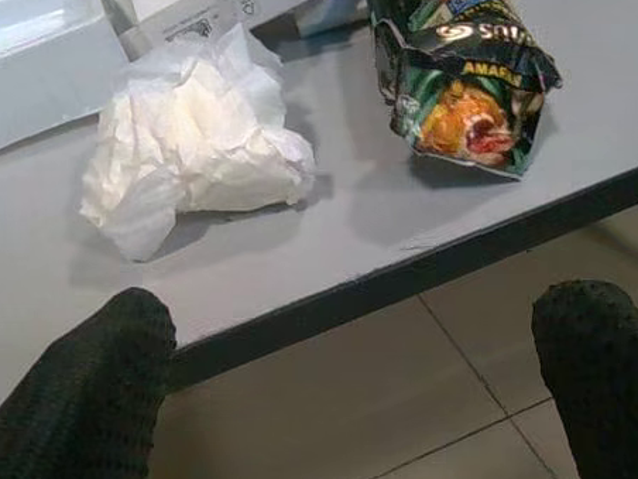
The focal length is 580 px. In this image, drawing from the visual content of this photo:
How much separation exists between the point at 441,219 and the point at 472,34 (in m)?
0.055

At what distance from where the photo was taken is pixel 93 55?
0.753 ft

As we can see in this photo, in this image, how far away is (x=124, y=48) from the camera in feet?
0.785

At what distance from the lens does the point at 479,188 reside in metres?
0.183

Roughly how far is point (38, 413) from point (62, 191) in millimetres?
165

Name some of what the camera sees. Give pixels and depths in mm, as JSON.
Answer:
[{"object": "tissue", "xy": [196, 146], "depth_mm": 171}, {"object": "wrapper", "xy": [462, 67], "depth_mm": 168}]

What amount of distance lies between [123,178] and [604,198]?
0.148 meters

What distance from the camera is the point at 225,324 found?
156 millimetres

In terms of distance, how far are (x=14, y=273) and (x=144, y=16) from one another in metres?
0.110

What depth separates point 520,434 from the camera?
0.833 m

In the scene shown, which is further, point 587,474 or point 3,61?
point 3,61

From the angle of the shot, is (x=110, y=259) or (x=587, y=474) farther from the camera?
(x=110, y=259)

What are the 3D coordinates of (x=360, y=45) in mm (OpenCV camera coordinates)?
(17, -81, 246)

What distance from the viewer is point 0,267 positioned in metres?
0.186

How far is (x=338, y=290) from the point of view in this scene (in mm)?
161

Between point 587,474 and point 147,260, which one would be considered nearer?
point 587,474

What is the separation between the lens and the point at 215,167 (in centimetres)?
17.0

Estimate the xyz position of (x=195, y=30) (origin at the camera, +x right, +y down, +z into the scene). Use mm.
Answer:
(-49, -82, 230)
